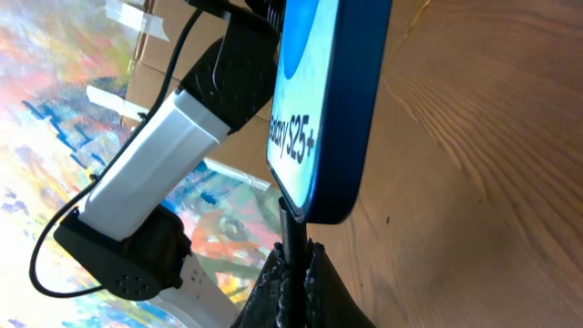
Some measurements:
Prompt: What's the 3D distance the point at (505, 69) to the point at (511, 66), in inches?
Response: Approximately 0.3 in.

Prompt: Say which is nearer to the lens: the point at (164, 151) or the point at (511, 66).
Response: The point at (164, 151) is nearer the lens.

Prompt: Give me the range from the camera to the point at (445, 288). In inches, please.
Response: Close to 14.2 in.

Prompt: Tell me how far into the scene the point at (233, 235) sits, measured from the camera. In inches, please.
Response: 46.1 in from the camera.

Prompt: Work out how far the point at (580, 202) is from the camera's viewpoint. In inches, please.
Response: 10.6 in, roughly.

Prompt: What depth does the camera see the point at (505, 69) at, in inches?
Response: The point at (505, 69) sits about 16.1 in away.

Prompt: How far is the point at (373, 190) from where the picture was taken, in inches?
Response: Around 23.5 in.

